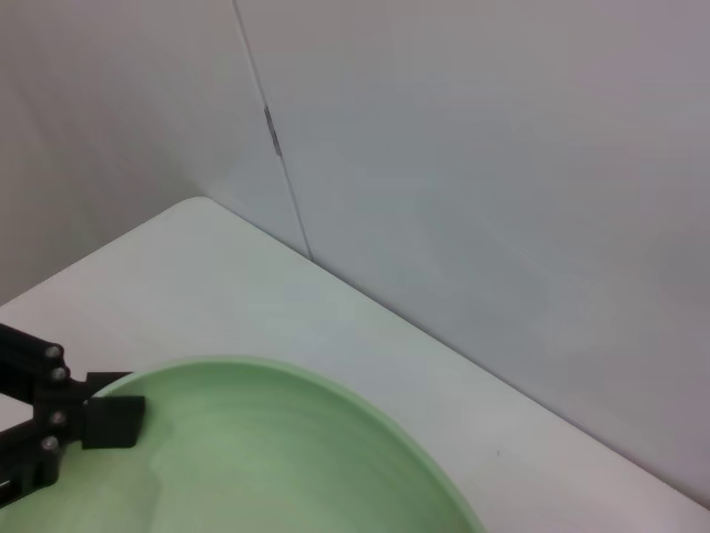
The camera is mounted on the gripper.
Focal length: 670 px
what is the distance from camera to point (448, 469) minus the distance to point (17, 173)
-75.7 centimeters
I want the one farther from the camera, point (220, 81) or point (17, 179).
point (17, 179)
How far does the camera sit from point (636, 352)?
37.8 centimeters
